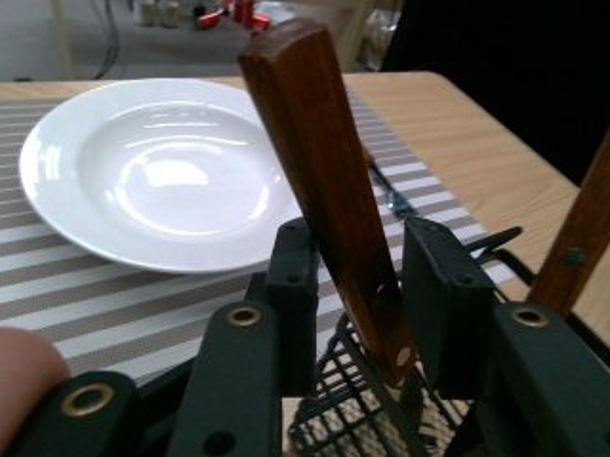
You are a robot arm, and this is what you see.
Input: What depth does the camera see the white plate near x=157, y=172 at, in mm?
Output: 320 millimeters
